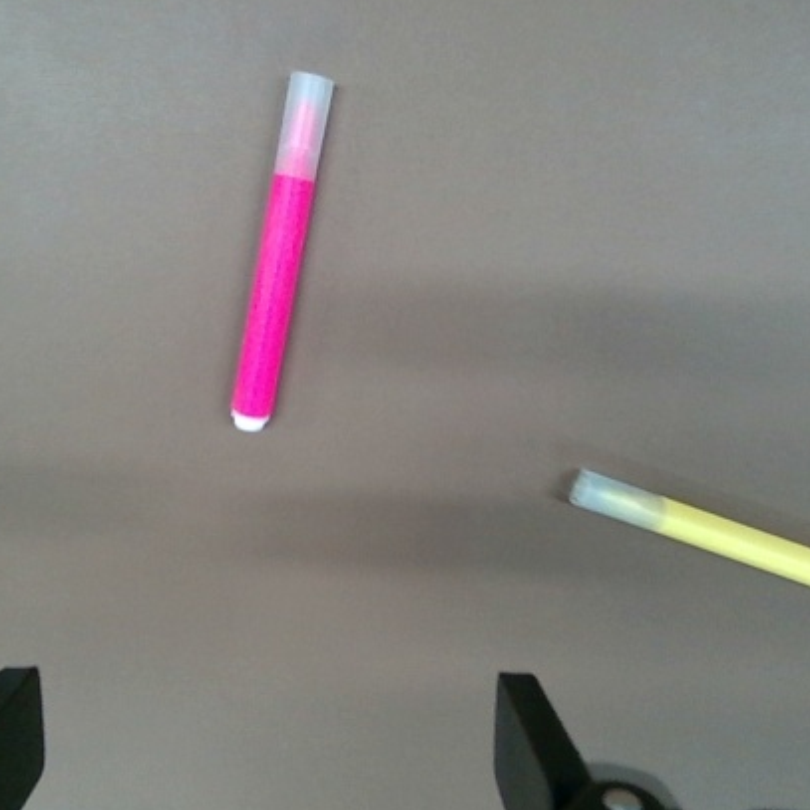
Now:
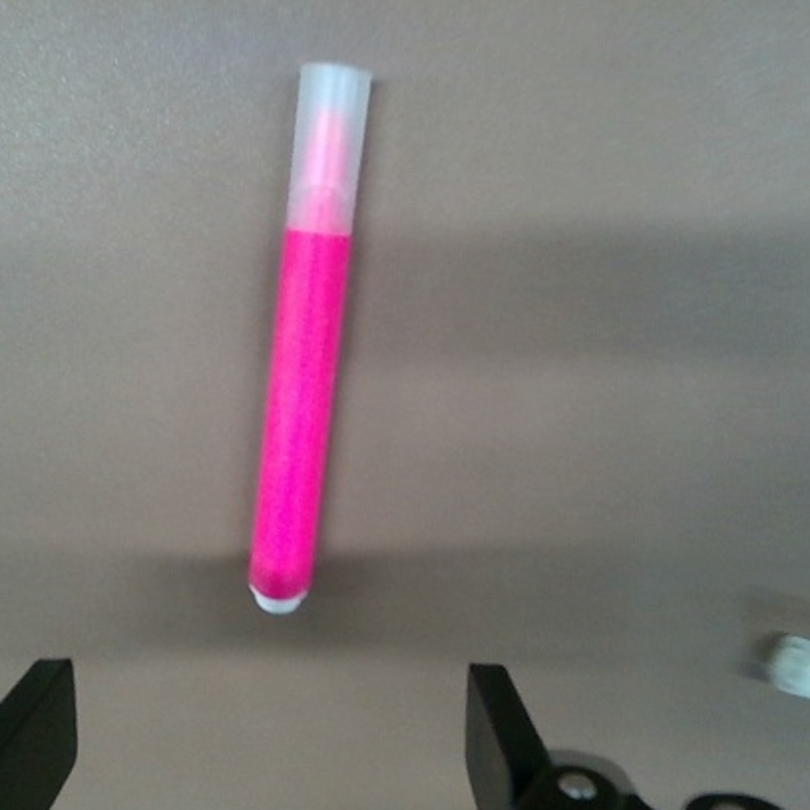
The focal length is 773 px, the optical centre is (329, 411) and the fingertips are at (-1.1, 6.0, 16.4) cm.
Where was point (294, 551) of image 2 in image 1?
[263, 382]
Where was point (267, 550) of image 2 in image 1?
[246, 379]
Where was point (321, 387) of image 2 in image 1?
[290, 275]
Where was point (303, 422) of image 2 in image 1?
[276, 298]
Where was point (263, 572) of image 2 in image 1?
[243, 393]
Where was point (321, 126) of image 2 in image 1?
[300, 112]
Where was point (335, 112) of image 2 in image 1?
[310, 104]
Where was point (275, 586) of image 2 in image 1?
[249, 406]
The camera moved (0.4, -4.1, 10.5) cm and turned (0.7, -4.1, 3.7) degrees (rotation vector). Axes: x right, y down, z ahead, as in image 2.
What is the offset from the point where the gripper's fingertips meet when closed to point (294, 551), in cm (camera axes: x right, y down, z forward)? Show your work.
In image 1: (263, 382)
Lens distortion: small
With the camera's turn undone = (263, 382) rotated by (-0.7, 4.1, -3.7) degrees = (317, 394)
Parallax in y = 394 − 551 = -157 px
Pixels from centre = 394 − 411 = -17 px
Depth = (focal length × move down − pixels from centre × move ahead) / parallax = (773 × (-4.1) − (-17) × 10.5) / (-157) = (-3169.3 − (-178.5)) / (-157) = -2990.8 / (-157) = 19.0 cm
Right of the camera = (x − centre x) × depth / focal length = (294 − 329) × 19.0 / 773 = -0.9 cm
Down from the camera = (y − centre y) × depth / focal length = (551 − 411) × 19.0 / 773 = 3.4 cm
From the fingertips = (right, down, depth) − fingertips = (-0.9, 3.4, 19.0) − (-1.1, 6.0, 16.4) = (0.2, -2.6, 2.6) cm
Between the fingers? no
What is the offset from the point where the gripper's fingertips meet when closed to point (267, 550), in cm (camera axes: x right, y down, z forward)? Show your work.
In image 1: (246, 379)
Lens distortion: small
With the camera's turn undone = (246, 379) rotated by (-0.7, 4.1, -3.7) degrees = (300, 392)
Parallax in y = 392 − 550 = -158 px
Pixels from centre = 392 − 411 = -19 px
Depth = (focal length × move down − pixels from centre × move ahead) / parallax = (773 × (-4.1) − (-19) × 10.5) / (-158) = (-3169.3 − (-199.5)) / (-158) = -2969.8 / (-158) = 18.8 cm
Right of the camera = (x − centre x) × depth / focal length = (267 − 329) × 18.8 / 773 = -1.5 cm
Down from the camera = (y − centre y) × depth / focal length = (550 − 411) × 18.8 / 773 = 3.4 cm
From the fingertips = (right, down, depth) − fingertips = (-1.5, 3.4, 18.8) − (-1.1, 6.0, 16.4) = (-0.4, -2.6, 2.4) cm
Between the fingers? no
